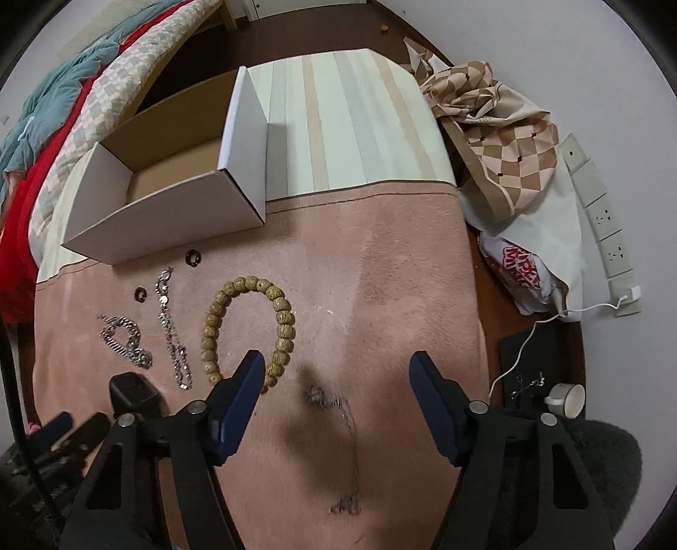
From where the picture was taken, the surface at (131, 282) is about 18.4 cm away.
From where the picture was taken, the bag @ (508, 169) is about 44.1 cm away.
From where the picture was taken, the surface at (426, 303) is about 16.3 cm away.
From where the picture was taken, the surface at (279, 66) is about 23.3 cm away.
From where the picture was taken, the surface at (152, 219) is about 14.0 cm away.
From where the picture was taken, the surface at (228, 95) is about 16.4 cm away.
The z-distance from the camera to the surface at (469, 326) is 15.8 cm.
